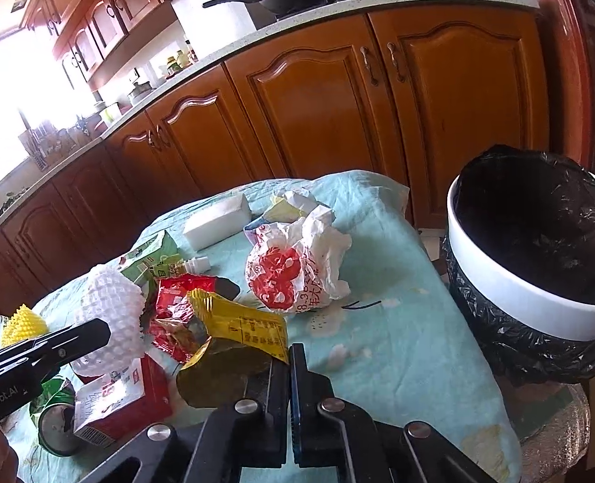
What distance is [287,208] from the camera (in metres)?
0.233

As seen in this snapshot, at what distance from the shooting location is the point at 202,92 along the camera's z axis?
0.831m

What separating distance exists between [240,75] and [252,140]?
0.232m

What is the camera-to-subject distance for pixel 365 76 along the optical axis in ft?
2.078

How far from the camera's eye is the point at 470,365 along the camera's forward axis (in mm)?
121

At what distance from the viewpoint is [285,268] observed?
0.590 feet

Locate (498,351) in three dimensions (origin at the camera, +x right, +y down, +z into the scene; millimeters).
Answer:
(125, 62, 130)

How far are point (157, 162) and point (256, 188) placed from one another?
2.668 feet

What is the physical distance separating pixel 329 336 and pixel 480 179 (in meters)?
0.200

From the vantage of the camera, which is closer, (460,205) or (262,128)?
(460,205)

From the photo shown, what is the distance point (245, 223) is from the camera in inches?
12.48

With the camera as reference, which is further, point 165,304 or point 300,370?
point 165,304

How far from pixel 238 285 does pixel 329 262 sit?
105mm

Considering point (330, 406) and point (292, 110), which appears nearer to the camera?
point (330, 406)

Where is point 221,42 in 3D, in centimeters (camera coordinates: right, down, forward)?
(-30.1, -86.4, 94.7)

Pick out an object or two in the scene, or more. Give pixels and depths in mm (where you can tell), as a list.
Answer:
- black liner (551, 261)
- yellow snack wrapper (246, 330): 109 mm
- red-and-white bag (296, 266): 178 mm
- yellow net (23, 325)

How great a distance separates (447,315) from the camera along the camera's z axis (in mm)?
152

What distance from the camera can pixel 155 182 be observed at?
122.2 centimetres
